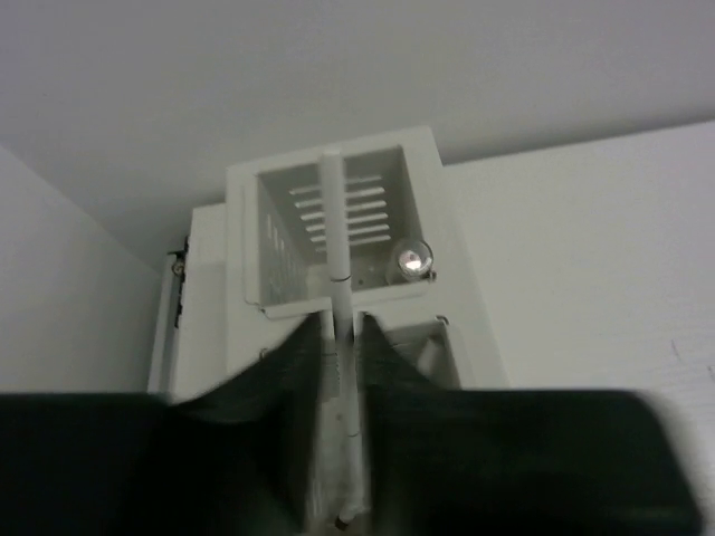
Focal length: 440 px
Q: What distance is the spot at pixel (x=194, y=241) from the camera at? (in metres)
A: 0.370 m
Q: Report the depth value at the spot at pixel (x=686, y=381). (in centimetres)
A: 26.3 cm
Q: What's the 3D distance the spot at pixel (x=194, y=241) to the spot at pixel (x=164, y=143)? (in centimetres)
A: 8.3 cm
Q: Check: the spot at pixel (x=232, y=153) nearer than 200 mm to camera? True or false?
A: false
